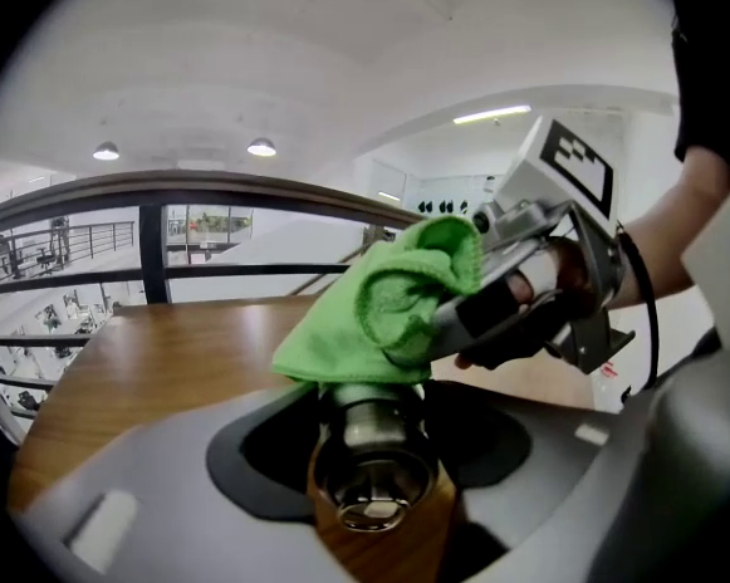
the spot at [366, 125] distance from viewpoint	2.06 m
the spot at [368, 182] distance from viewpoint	3.15 m
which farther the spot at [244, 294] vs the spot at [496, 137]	the spot at [496, 137]
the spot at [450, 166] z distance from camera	3.16 m
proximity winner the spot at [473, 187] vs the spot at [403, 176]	the spot at [473, 187]
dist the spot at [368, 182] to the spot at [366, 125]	1.13 m
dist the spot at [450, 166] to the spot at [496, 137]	1.05 m
